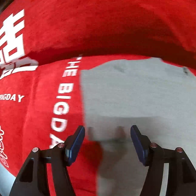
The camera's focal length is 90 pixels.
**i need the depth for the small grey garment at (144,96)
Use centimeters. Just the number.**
16

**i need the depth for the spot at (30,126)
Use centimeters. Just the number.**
19

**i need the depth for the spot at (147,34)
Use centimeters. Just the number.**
16

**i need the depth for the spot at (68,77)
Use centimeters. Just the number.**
22

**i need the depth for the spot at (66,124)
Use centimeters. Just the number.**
17

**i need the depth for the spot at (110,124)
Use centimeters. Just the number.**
15

